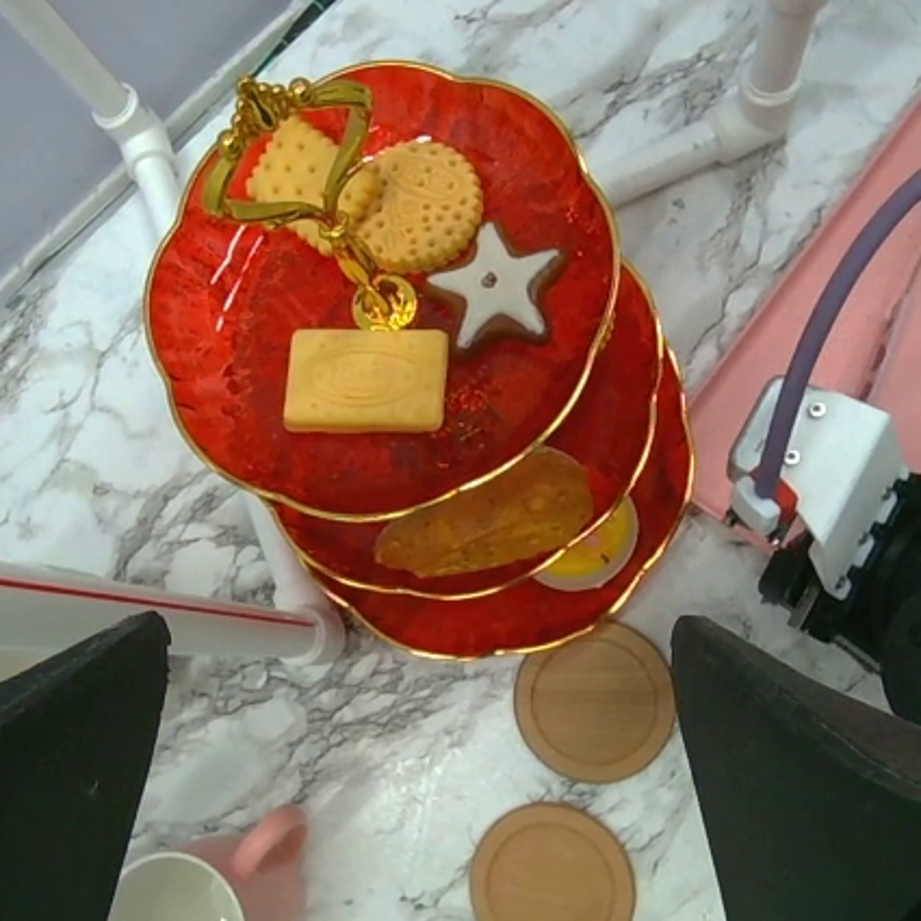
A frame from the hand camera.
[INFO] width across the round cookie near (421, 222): 4 cm.
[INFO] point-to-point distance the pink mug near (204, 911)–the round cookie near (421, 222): 41 cm.
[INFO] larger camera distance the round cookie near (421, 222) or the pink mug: The pink mug.
